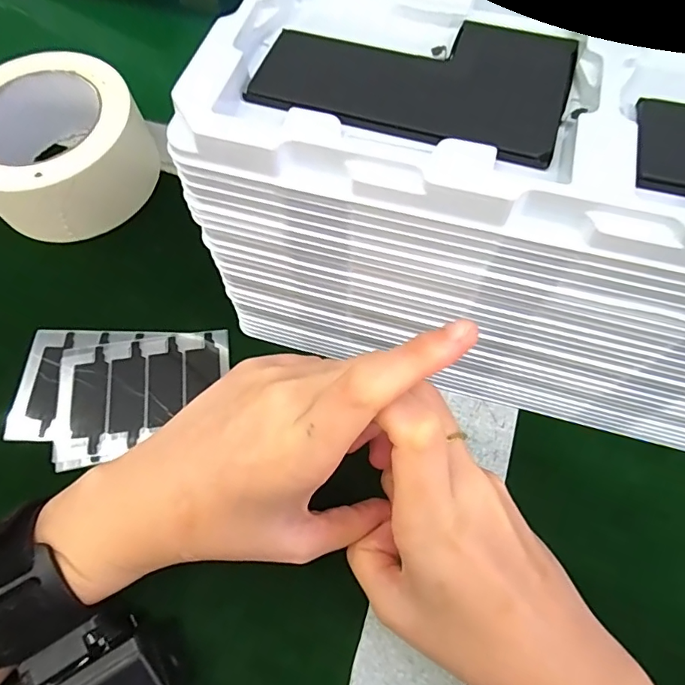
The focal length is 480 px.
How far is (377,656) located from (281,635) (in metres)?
0.044

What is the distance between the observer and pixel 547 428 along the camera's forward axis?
0.258m

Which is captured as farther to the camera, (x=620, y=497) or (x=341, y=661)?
(x=620, y=497)

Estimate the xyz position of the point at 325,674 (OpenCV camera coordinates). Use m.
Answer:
(-0.008, 0.148, 0.214)

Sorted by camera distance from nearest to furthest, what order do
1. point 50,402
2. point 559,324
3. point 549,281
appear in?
1. point 549,281
2. point 559,324
3. point 50,402

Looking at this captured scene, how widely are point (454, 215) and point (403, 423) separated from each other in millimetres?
67

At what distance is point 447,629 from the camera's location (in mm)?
169

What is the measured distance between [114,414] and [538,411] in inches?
8.97

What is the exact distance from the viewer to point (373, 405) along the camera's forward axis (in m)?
0.147

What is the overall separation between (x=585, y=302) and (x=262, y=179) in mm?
120

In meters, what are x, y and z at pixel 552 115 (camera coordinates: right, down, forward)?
(0.071, -0.077, 0.164)

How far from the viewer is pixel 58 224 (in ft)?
0.977

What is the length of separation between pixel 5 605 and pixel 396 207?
192 millimetres

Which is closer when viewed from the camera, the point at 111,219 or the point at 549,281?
the point at 549,281

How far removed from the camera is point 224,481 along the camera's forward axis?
0.173 meters

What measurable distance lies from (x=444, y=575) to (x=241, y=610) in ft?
0.362

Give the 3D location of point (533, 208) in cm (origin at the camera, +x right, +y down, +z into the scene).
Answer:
(5.8, -4.0, 14.5)

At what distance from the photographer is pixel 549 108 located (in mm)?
165

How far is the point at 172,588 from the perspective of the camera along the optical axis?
0.226 metres

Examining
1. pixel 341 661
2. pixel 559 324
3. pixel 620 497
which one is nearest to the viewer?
pixel 559 324

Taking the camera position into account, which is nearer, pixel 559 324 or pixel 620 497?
pixel 559 324

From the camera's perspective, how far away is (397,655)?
218mm

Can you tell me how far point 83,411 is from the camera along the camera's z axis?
262 mm
